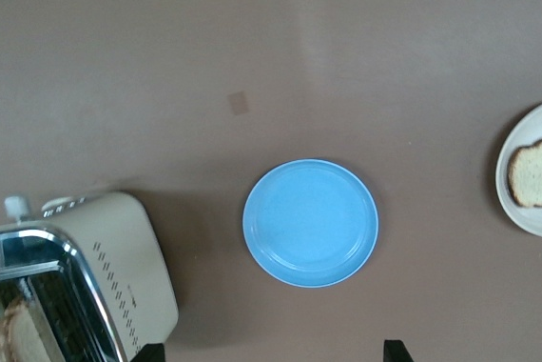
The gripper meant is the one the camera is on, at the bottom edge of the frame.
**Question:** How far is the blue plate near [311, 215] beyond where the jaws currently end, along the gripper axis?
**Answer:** About 15.5 inches

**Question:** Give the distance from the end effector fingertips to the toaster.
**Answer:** About 13.3 inches

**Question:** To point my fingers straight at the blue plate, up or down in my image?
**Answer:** Up

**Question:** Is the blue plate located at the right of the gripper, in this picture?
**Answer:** Yep

